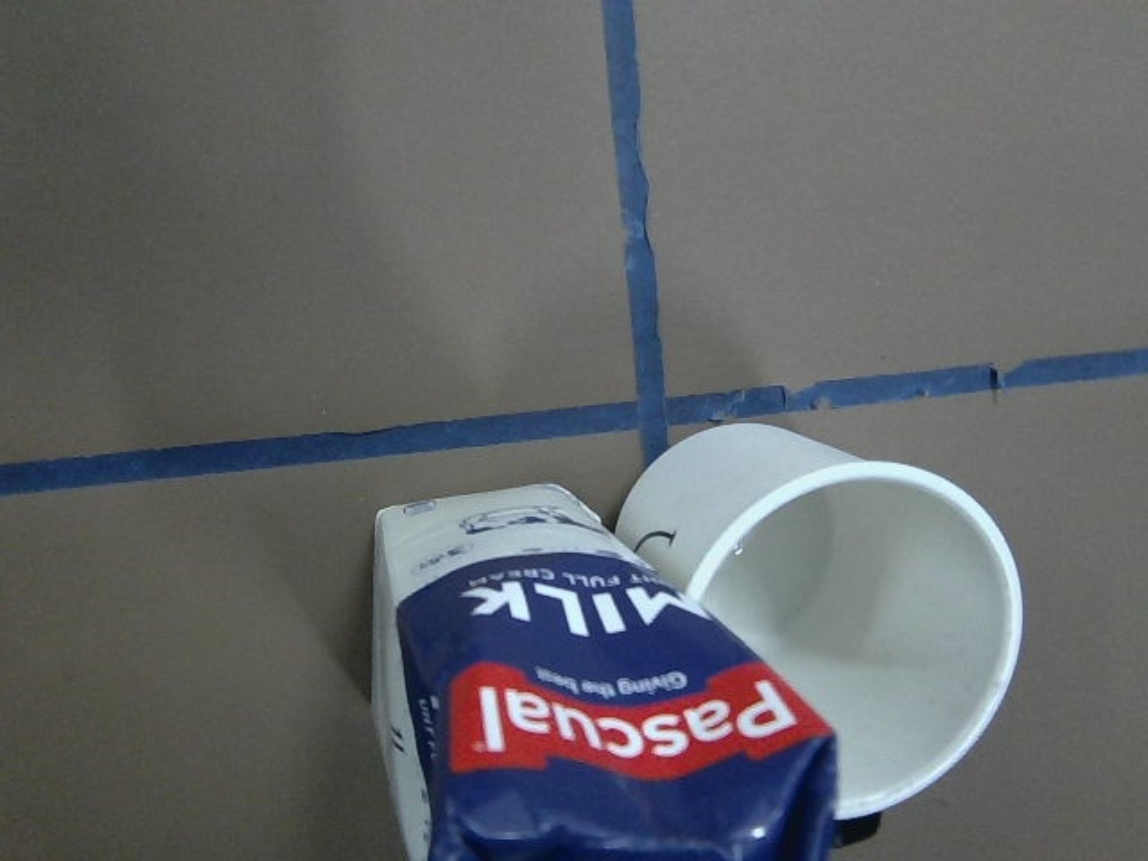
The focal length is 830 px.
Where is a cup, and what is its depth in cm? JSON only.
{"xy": [863, 574], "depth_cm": 26.9}
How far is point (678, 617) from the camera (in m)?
0.158
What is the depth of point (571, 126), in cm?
26.7
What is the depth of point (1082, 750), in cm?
33.3
